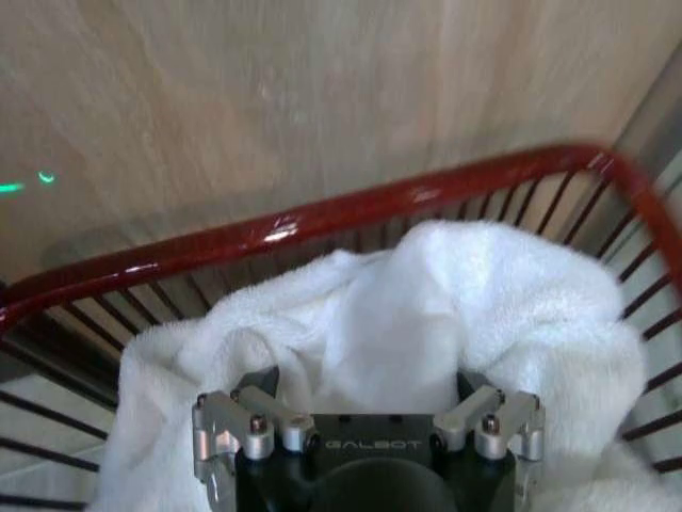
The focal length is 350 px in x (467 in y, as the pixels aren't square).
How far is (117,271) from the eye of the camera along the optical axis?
0.210m

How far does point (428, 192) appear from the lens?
0.704 feet
